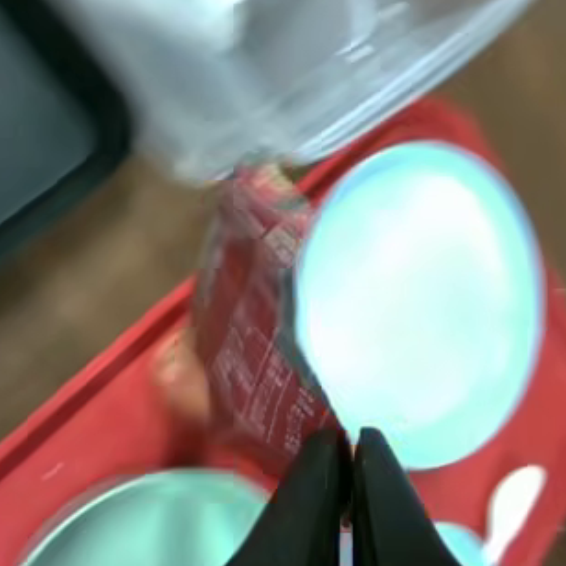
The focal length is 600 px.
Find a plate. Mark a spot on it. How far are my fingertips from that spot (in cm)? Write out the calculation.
Where the fingertips would meet: at (345, 458), depth ≈ 9.5 cm
Plate: at (418, 276), depth ≈ 35.7 cm
Forward = object depth - fingertip depth = 35.7 - 9.5 = 26.2 cm
Right of the fingertips ≈ 4.0 cm
Down from the fingertips ≈ -1.6 cm
Straight-line distance = sqrt(forward^2 + right^2 + down^2) = sqrt(26.2^2 + 4.0^2 + (-1.6)^2) = 26.6 cm
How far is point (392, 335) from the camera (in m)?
0.343
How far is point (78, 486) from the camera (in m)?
0.246
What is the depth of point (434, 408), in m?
0.357
